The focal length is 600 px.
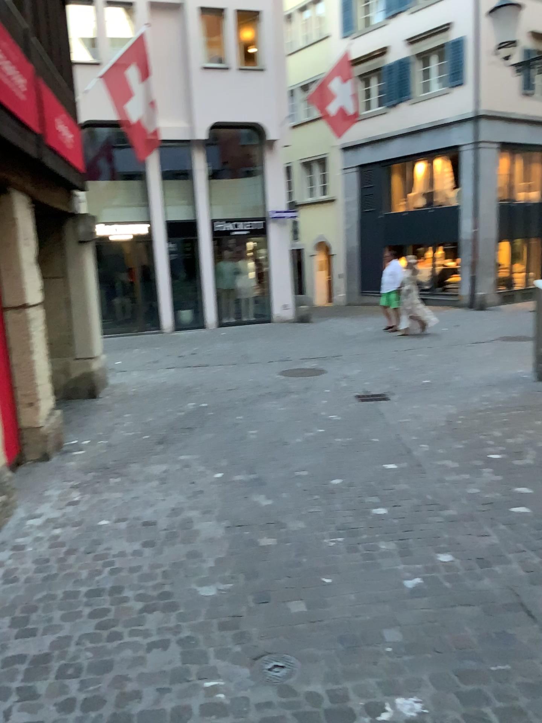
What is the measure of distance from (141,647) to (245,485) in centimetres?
183

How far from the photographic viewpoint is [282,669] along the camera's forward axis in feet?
7.19

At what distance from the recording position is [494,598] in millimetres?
2607

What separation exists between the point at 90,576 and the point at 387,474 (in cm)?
217

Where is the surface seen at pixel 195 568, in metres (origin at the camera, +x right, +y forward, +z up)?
(-0.37, 2.96, -1.06)

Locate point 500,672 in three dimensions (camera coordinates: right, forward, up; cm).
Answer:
(81, 212, -113)

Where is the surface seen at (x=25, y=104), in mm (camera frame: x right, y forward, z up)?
(-1731, 4242, 1763)

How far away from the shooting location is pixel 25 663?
224 cm

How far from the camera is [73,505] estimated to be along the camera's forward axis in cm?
387

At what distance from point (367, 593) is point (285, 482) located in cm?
151

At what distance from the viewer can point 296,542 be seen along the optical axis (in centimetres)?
322

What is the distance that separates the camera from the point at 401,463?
447 cm

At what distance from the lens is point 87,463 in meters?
4.74

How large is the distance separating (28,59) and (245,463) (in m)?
3.38

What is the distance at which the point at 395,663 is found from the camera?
219 centimetres

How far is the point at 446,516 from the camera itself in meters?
3.49

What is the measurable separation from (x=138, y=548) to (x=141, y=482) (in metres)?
1.06
